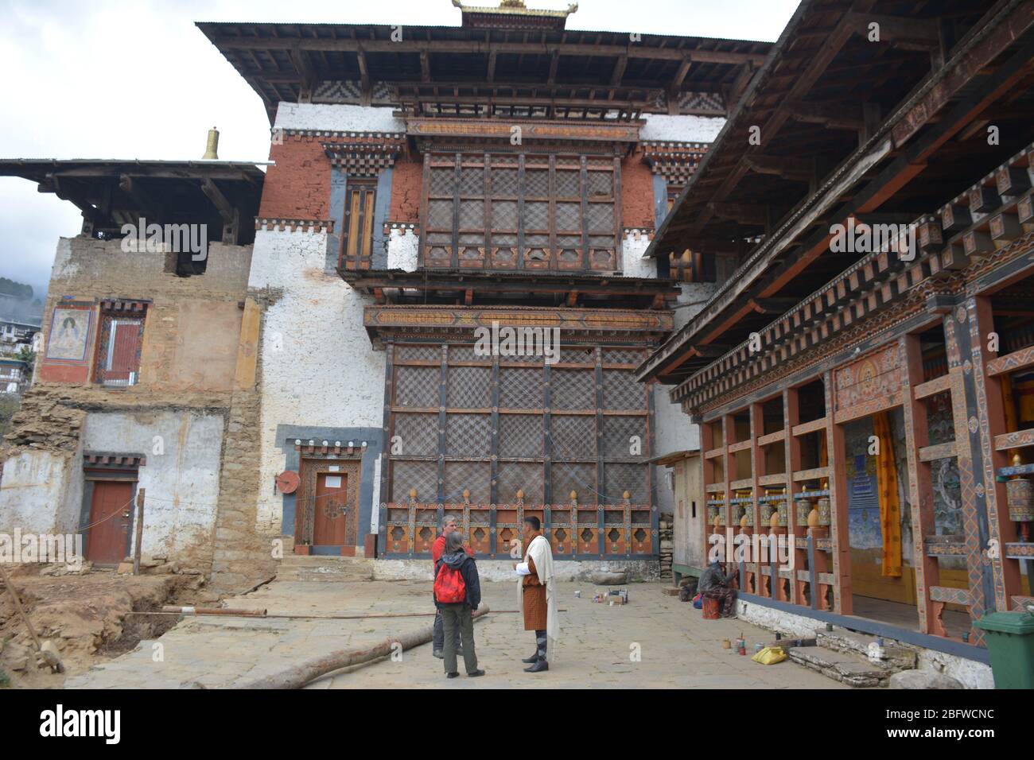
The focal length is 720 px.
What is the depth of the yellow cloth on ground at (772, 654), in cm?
795.3
